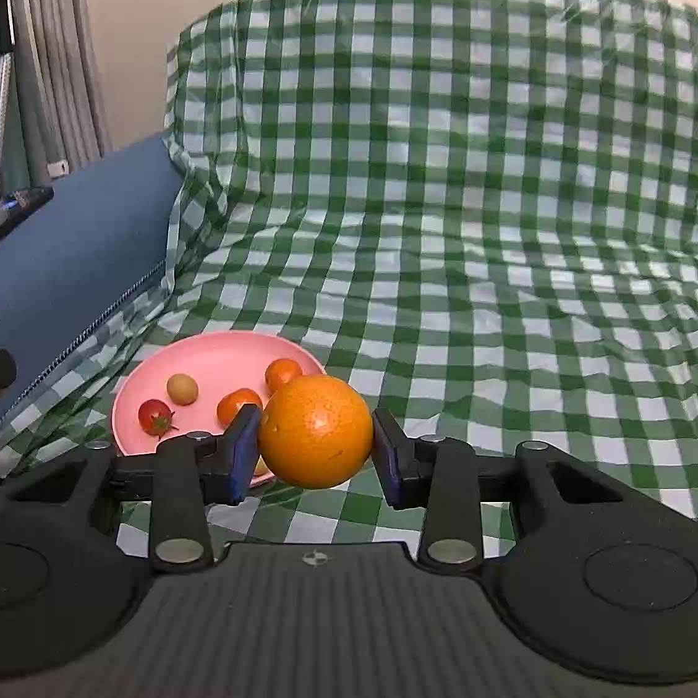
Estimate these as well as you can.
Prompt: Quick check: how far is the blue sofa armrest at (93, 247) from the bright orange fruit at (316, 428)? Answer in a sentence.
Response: The distance is about 449 mm.

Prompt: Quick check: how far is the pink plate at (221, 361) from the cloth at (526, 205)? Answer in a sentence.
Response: The distance is about 514 mm.

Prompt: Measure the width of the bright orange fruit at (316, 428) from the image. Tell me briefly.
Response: 31 mm

